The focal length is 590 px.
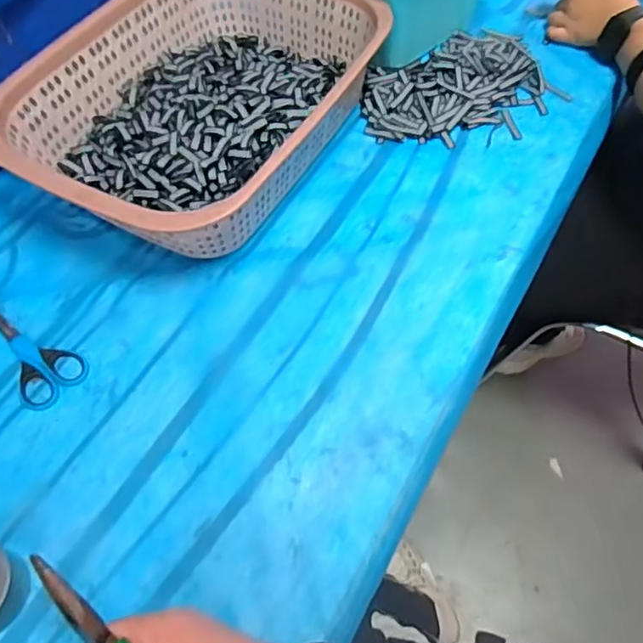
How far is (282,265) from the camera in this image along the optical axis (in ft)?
1.890

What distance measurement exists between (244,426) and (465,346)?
0.664 feet

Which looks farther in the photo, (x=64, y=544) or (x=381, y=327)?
(x=381, y=327)

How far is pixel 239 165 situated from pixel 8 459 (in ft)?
1.022

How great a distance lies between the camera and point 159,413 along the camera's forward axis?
52.4 cm

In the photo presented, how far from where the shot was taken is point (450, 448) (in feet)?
3.909

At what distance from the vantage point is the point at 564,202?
2.085ft

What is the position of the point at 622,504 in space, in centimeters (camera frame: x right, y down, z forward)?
(60.4, 36.5, 114.0)

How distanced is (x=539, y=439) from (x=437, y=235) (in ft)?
2.570

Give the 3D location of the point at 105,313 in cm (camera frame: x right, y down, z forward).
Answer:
(-18.9, -0.9, 56.7)

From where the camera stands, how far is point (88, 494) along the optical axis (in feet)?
1.630

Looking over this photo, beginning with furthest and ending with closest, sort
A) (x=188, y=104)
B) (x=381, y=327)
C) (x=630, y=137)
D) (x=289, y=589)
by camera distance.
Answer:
(x=630, y=137), (x=188, y=104), (x=381, y=327), (x=289, y=589)

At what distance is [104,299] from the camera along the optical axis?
573 millimetres

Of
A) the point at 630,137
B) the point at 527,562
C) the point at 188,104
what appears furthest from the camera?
the point at 527,562

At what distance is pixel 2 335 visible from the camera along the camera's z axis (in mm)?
566

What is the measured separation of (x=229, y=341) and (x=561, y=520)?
35.67 inches

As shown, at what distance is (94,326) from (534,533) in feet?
3.095

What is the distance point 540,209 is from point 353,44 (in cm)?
28.9

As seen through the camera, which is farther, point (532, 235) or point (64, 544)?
point (532, 235)

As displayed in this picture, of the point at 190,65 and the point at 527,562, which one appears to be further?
the point at 527,562

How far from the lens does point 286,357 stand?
53.8cm

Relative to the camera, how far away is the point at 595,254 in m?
0.836

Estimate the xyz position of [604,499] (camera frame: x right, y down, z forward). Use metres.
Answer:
(0.572, 0.357, 1.152)
